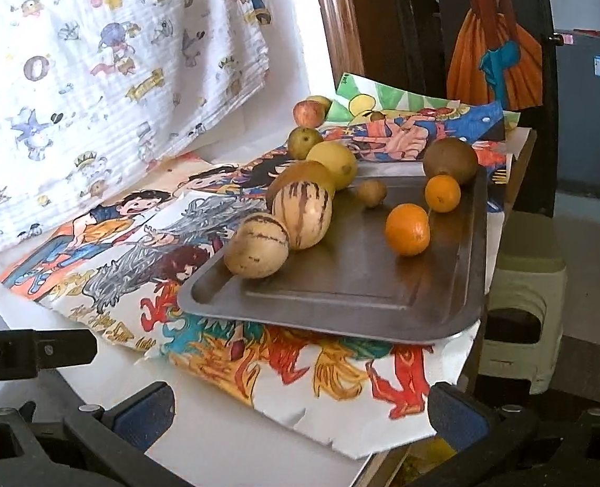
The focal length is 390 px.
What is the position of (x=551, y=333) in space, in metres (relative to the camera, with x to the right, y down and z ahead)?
(0.569, 0.186, 0.737)

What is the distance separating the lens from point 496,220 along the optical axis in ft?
0.999

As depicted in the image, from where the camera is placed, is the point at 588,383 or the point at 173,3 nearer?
the point at 173,3

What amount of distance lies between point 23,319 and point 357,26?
2.544 feet

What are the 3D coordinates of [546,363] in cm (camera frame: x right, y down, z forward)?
(59.1, 26.9, 77.1)

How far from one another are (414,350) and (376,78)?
0.762 metres

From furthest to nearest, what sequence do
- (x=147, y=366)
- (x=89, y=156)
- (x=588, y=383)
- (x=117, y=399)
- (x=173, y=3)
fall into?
(x=588, y=383) > (x=173, y=3) > (x=89, y=156) > (x=147, y=366) > (x=117, y=399)

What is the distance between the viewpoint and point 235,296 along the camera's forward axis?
28.0 centimetres

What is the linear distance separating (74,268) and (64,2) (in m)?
0.363

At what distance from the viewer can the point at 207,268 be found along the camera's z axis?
300 millimetres

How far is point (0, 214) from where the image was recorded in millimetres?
384

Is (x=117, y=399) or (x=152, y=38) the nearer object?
(x=117, y=399)

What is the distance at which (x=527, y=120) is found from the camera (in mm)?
1214

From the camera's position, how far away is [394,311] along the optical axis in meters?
0.229

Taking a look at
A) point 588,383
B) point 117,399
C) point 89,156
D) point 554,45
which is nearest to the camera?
point 117,399

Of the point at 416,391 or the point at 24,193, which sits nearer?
the point at 416,391

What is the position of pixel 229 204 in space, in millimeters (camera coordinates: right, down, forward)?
(-81, -46, 449)

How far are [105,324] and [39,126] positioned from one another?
32.5 centimetres

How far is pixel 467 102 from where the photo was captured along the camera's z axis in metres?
1.038

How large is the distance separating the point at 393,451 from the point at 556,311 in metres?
0.764

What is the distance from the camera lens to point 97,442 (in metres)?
0.063

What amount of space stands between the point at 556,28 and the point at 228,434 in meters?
2.496

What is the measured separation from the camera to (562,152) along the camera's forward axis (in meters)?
1.612
